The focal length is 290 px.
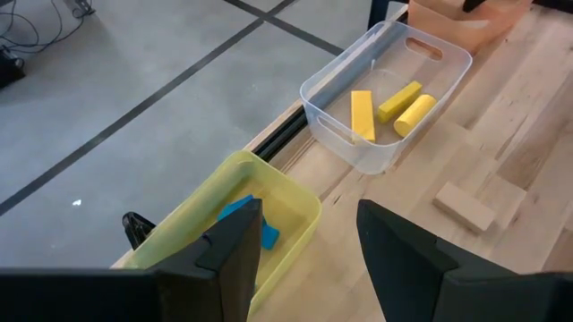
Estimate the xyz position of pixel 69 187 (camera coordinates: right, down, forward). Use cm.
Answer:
(-109.4, 11.9, 143.3)

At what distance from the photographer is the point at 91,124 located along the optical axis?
164.5cm

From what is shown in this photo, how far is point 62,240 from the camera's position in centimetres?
129.0

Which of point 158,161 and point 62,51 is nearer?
point 158,161

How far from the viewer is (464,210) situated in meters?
0.328

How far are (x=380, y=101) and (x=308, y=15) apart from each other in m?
1.842

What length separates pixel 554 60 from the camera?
1.468ft

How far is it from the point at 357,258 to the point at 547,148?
291 millimetres

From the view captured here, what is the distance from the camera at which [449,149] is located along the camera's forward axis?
385mm

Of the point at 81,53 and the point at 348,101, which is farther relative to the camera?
the point at 81,53

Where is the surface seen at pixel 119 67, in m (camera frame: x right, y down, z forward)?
(-1.116, -0.636, 1.899)

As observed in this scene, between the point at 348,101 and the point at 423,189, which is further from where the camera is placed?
the point at 348,101

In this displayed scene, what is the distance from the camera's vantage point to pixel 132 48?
1.995 meters

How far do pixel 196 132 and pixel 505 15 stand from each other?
4.524 feet

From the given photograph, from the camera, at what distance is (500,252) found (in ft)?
1.026

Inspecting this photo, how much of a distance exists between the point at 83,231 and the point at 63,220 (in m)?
0.135

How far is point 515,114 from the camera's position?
404 mm

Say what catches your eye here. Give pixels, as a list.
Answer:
- yellow bin (210, 219)
